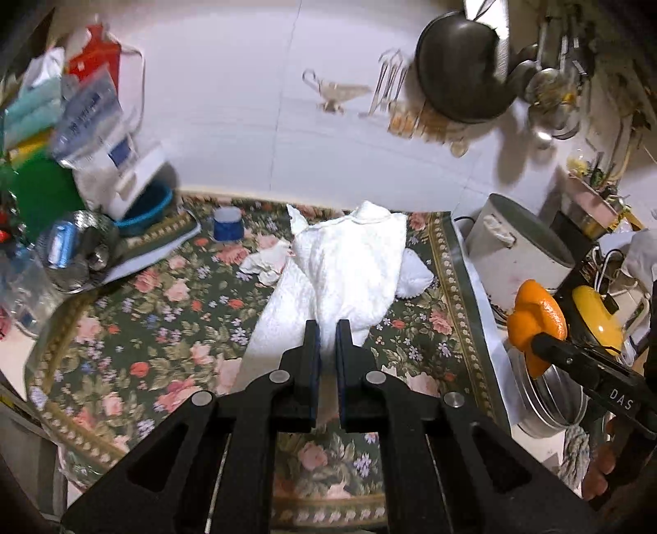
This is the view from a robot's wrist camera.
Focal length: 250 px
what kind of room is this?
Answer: a cluttered kitchen
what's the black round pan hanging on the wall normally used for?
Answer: It's normally used for frying food on a stove.
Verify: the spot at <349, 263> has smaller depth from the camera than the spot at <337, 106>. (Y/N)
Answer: Y
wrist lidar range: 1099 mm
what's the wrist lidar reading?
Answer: 1099 mm
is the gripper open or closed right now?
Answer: nearly closed, small gap
